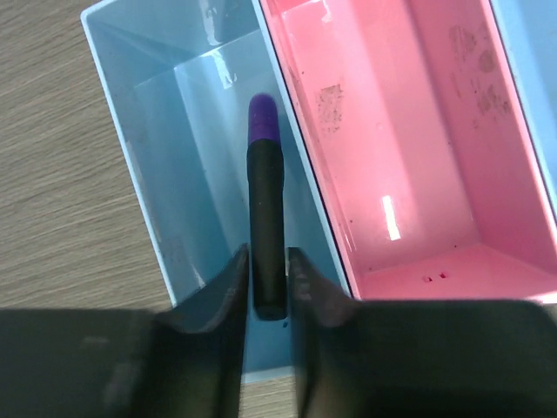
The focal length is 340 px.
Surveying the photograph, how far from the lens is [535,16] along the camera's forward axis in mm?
174

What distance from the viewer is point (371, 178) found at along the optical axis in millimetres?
193

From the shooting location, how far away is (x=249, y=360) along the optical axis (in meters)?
0.141

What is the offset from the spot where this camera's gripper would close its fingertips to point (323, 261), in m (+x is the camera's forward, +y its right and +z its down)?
(0.051, 0.029, 0.011)

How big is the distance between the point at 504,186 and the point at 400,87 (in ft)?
0.260

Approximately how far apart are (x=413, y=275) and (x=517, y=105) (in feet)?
0.297

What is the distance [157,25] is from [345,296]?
153 millimetres

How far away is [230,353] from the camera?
7.8 cm

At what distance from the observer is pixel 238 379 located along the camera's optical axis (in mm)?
97

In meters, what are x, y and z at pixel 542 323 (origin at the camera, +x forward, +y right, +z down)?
(0.035, 0.027, 0.012)

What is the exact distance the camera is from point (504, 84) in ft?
0.383

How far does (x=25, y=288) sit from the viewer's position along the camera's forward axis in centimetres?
24.2

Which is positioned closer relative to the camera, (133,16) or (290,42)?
(133,16)

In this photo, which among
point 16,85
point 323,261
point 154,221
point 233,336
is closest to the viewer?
point 233,336

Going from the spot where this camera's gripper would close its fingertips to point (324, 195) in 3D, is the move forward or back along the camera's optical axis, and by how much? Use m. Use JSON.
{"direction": "back", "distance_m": 0.020}

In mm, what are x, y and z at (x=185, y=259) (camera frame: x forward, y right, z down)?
(161, -44, 23)

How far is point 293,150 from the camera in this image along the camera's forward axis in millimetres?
200

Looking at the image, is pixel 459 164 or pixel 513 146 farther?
pixel 459 164

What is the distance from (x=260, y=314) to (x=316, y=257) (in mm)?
88

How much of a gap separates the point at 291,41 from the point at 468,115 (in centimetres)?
10.3

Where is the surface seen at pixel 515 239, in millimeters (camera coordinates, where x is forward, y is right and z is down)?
(142, 99, 12)

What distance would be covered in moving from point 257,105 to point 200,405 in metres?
0.135

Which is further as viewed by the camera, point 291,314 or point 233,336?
point 291,314

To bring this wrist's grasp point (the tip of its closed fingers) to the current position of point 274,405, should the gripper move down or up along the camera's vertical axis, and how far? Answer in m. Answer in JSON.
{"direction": "down", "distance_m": 0.106}

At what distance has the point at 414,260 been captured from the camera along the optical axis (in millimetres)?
192

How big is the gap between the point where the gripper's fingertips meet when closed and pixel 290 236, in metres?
0.056

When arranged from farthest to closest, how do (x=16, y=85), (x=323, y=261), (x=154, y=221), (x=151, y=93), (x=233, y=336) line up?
(x=16, y=85) > (x=323, y=261) > (x=151, y=93) > (x=154, y=221) > (x=233, y=336)
